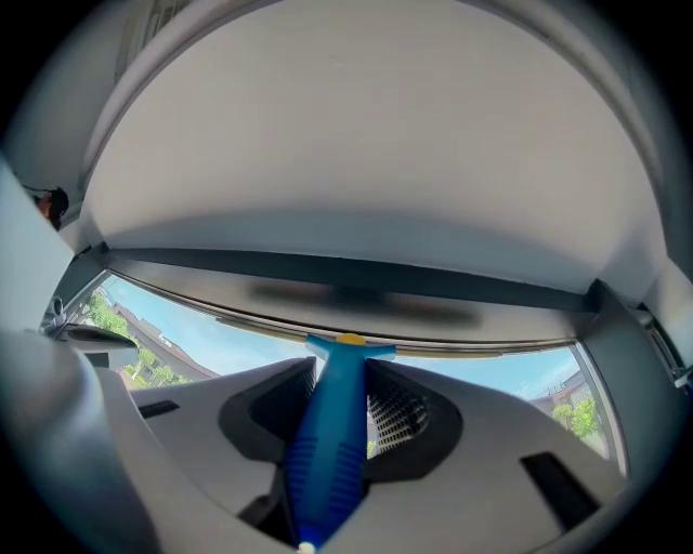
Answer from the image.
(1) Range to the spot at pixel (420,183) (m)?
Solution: 0.128 metres
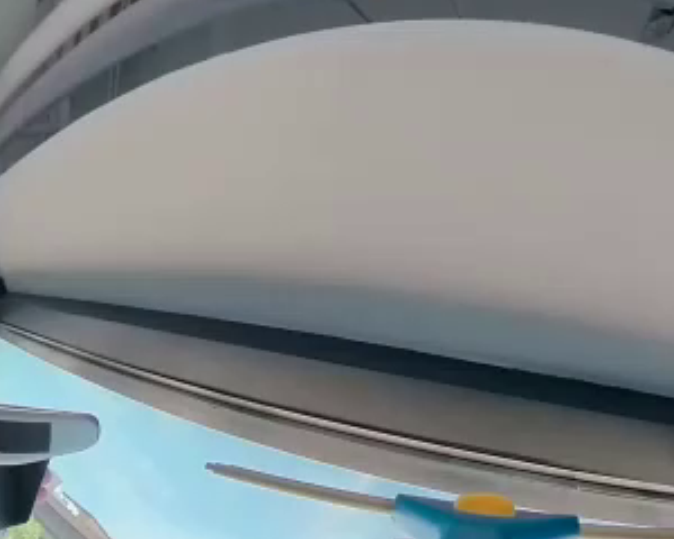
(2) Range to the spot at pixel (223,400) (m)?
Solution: 0.408 metres
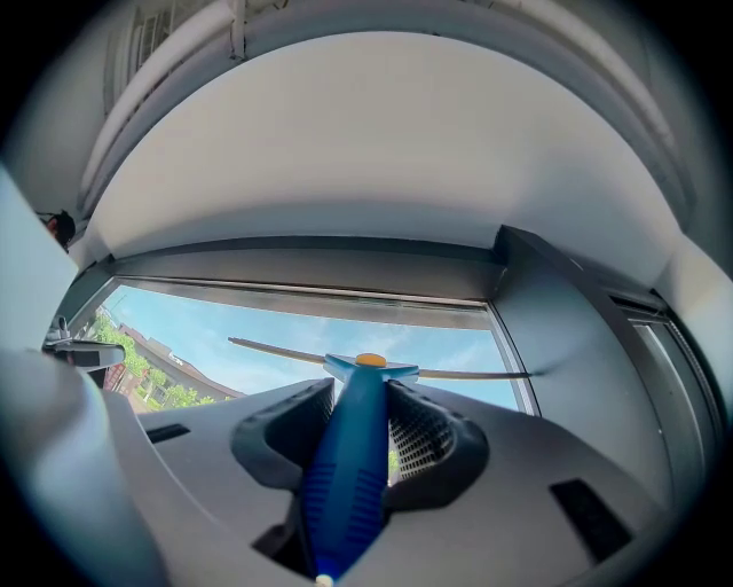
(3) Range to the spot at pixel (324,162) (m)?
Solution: 0.199 metres
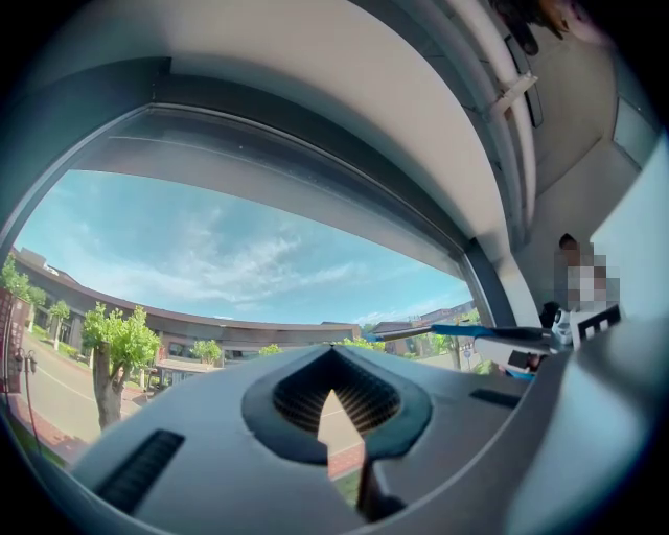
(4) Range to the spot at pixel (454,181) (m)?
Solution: 0.485 metres
